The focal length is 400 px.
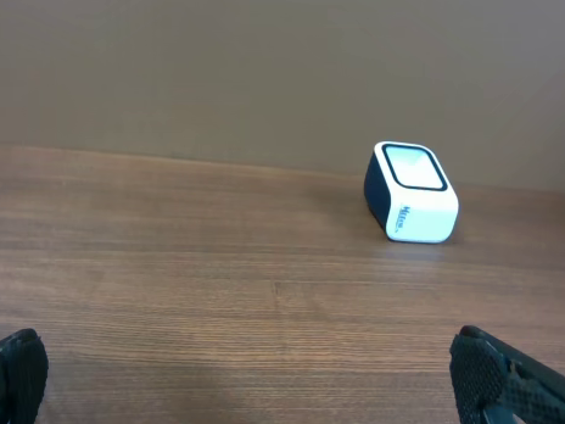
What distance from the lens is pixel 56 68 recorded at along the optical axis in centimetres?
50.9

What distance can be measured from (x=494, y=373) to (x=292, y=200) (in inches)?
18.35

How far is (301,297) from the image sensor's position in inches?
14.80

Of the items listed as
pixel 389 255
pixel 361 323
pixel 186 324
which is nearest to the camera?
pixel 186 324

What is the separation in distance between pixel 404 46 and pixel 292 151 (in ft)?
0.705

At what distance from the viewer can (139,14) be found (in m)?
0.492

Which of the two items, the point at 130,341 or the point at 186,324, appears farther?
the point at 186,324

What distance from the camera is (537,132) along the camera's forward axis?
26.25 inches

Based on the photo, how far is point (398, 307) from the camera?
1.274 ft

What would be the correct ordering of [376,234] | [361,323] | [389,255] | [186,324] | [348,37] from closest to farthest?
[186,324], [361,323], [389,255], [376,234], [348,37]

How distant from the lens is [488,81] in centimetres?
60.8

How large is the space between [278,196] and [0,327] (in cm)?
35.2

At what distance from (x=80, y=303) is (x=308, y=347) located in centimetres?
19.4

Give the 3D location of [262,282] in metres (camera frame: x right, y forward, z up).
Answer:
(-0.020, 0.387, -0.068)

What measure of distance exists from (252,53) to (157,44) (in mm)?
128

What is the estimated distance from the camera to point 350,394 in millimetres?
294

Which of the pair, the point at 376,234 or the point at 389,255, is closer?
the point at 389,255

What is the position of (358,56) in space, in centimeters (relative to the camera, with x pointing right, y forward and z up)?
(10.6, 56.1, 21.8)

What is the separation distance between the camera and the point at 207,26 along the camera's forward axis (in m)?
0.512

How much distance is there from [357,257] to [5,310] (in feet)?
1.122

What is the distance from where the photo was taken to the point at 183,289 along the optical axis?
35.7cm

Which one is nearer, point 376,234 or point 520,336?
point 520,336

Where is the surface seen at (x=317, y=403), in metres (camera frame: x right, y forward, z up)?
(0.024, 0.283, -0.136)
